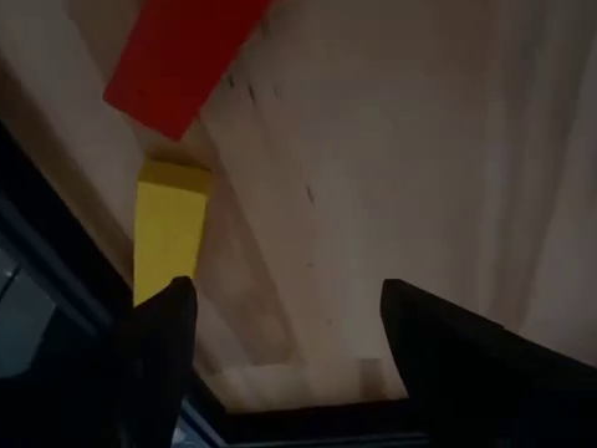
the yellow block at pixel column 171, row 230 depth from viewpoint (metres) ... 0.14
the surface at column 244, row 125/the red block at pixel column 183, row 56 closer to camera ... red block at pixel column 183, row 56
depth reading for the surface at column 343, row 127 (metres) ... 0.13
the surface at column 346, row 319 camera depth (metres) ... 0.20
lens-to-surface at column 116, row 351 distance (metres) ... 0.06
the surface at column 440, row 223 depth (metres) ... 0.16
the surface at column 567, row 199 or the surface at column 404, row 42 in front ... surface at column 404, row 42
